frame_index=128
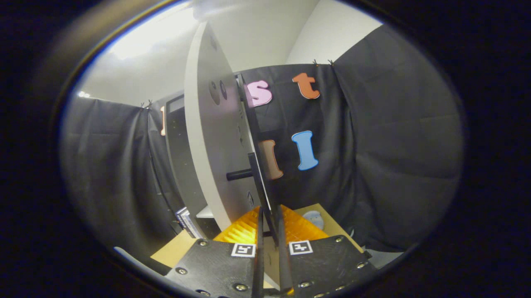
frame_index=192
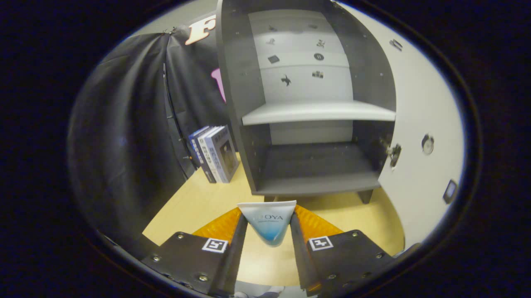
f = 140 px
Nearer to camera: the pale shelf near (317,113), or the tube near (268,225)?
The tube.
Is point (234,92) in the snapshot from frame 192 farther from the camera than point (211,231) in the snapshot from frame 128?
No.
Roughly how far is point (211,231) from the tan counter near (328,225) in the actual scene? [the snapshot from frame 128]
0.646 meters.
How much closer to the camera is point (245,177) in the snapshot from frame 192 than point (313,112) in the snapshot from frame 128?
0.337 meters.
